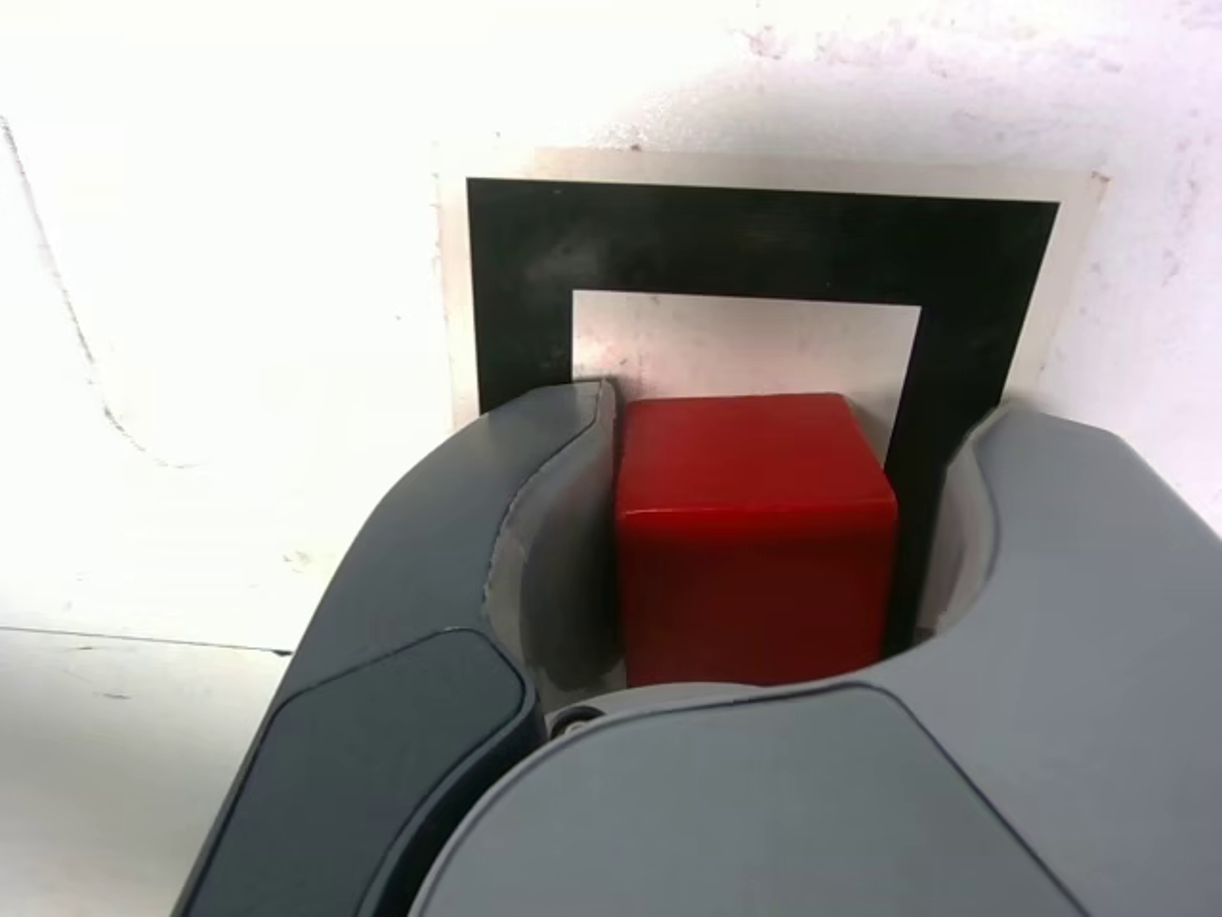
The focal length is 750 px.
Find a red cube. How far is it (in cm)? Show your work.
Position in the image: (753, 501)
Edge pixels: (618, 543), (895, 536)
Size in the image = √((895 − 618)² + (543 − 536)²) = 277 px
Real size ≈ 3.9 cm
Distance = focal length × real size ÷ size in the image = 750 × 3.9 ÷ 277 = 10.6 cm
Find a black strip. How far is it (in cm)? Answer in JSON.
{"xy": [961, 258], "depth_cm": 12.6}
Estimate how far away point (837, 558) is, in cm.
10.7
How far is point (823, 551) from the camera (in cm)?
10.7
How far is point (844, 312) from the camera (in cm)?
13.2
